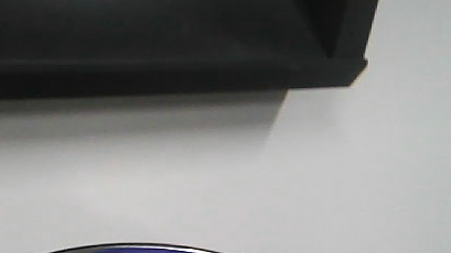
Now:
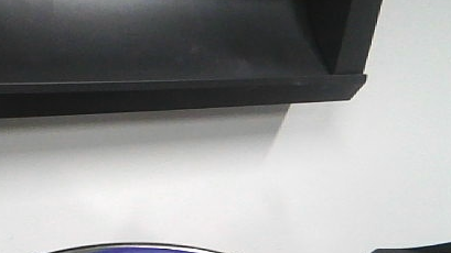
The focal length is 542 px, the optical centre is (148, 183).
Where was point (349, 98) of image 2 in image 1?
[348, 85]
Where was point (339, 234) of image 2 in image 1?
[336, 229]
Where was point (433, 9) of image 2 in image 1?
out of view
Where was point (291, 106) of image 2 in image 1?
[288, 92]
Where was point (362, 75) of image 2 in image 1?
[362, 60]
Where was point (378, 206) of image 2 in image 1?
[377, 199]
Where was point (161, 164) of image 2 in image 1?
[150, 153]
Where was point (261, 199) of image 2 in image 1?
[256, 191]
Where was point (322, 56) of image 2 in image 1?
[321, 38]
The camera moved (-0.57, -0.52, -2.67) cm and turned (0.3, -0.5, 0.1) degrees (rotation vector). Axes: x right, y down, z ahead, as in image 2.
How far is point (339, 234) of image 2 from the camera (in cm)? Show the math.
Match in image 1: (336, 229)
Lens distortion: small
Corrected for the turn = (336, 229) rotated by (-0.3, 0.5, -0.1) degrees = (341, 232)
Disparity in x = 341 − 339 = 2 px, too small to triangulate
Depth ≈ 59.5 cm
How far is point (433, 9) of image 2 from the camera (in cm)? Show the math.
Match in image 1: out of view, so can't triangulate
Depth ≈ 53.1 cm
